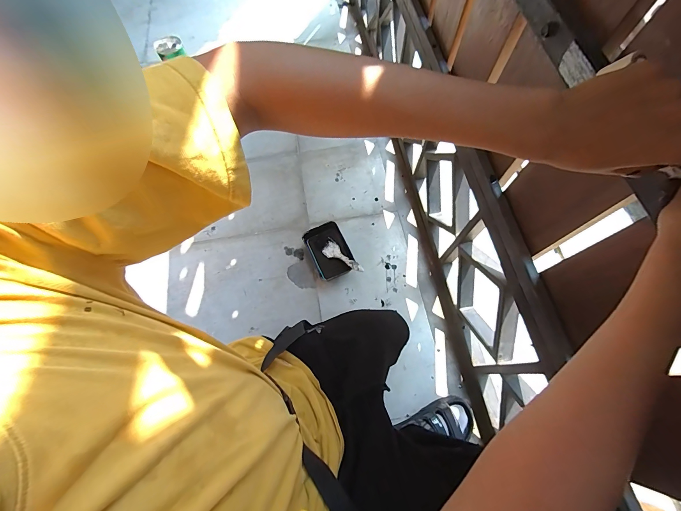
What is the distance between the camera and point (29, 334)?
16.8 cm

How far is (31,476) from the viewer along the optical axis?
0.13m

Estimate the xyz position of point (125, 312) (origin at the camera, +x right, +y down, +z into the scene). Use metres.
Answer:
(-0.162, 0.043, 0.232)

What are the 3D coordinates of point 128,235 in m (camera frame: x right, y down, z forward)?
(-0.155, -0.014, 0.226)

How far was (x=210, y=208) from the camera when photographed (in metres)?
0.28

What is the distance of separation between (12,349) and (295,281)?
0.80 m

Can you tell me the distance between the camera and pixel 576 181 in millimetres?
412

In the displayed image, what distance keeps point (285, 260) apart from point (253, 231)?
154 millimetres

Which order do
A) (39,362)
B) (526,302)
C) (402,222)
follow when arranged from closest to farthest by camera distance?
(39,362) → (526,302) → (402,222)

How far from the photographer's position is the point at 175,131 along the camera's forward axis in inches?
8.13

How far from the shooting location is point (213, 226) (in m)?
1.03

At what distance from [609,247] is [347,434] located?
45.0 centimetres

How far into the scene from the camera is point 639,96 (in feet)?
0.71

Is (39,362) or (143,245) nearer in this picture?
(39,362)

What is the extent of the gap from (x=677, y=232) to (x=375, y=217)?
0.82 meters

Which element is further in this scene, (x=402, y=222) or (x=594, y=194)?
(x=402, y=222)

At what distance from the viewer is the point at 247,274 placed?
3.163ft

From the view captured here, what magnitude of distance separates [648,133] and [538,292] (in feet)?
1.16

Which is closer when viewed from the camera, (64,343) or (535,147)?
(64,343)

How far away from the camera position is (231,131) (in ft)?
0.76

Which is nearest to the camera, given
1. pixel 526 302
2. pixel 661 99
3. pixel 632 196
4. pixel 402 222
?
pixel 661 99

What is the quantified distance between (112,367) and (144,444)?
5.1 cm

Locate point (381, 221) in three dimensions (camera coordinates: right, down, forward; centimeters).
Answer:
(13.5, -11.3, 102.2)
